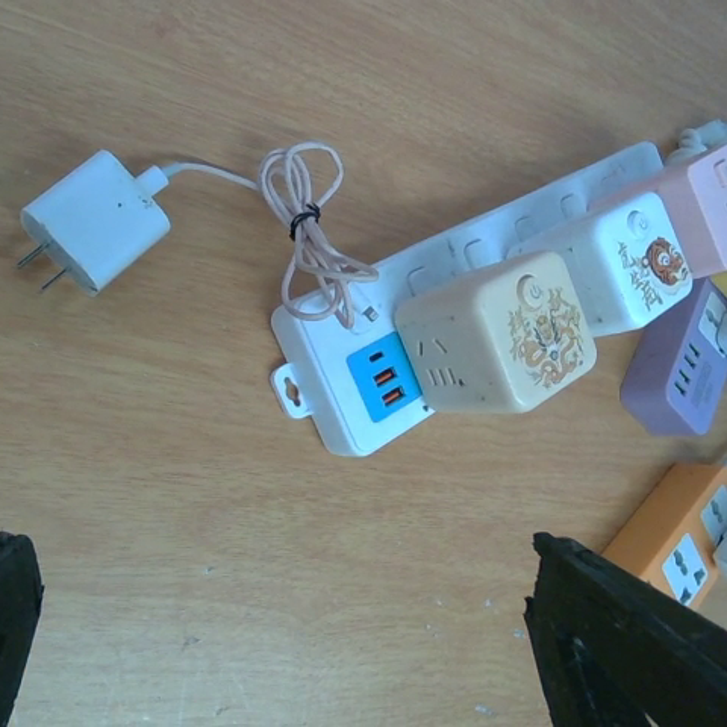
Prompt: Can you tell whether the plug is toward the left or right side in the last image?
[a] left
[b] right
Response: [a]

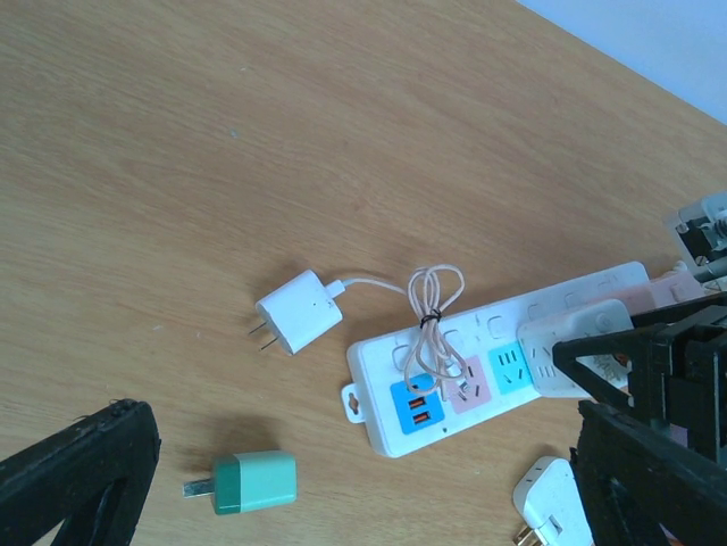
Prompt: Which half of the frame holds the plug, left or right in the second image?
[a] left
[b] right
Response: [b]

